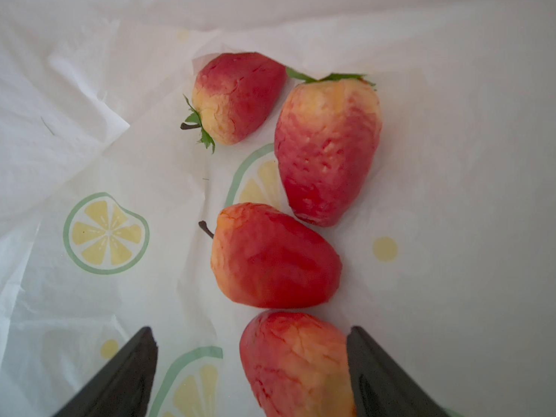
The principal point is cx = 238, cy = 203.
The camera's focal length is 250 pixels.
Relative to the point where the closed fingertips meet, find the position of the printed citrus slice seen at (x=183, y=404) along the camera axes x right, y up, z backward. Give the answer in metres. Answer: [-0.042, -0.081, -0.080]
